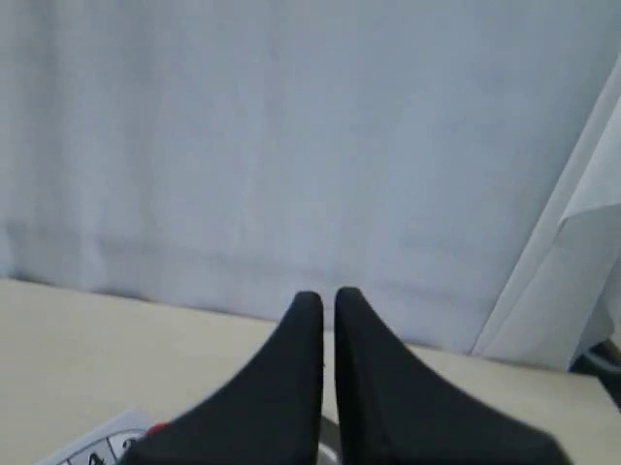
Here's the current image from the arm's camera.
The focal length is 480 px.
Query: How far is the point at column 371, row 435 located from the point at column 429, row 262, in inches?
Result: My estimate is 31.5 inches.
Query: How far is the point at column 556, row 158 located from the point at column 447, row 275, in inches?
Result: My estimate is 10.1 inches.
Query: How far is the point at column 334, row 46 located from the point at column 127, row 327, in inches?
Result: My estimate is 22.3 inches.
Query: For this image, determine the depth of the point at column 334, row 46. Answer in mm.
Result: The point at column 334, row 46 sits about 687 millimetres away.
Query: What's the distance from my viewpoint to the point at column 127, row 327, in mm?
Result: Maybe 814 millimetres.
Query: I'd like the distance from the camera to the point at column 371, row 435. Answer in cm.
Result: Estimated at 5.7 centimetres.
